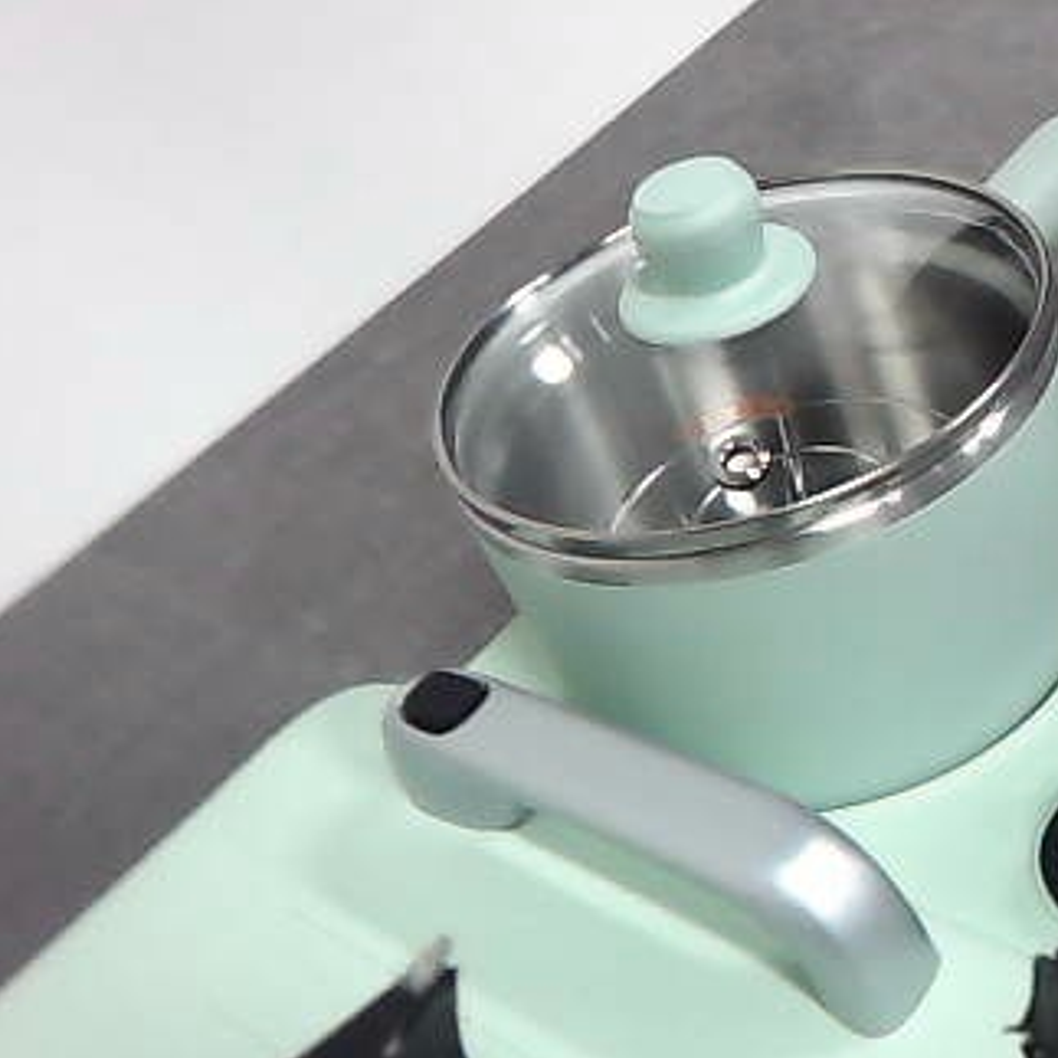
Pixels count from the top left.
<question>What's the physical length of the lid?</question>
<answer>0.155m.</answer>
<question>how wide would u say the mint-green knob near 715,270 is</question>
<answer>0.041m.</answer>
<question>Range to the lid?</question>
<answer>0.377m.</answer>
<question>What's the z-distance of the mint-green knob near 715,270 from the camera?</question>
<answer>0.345m.</answer>
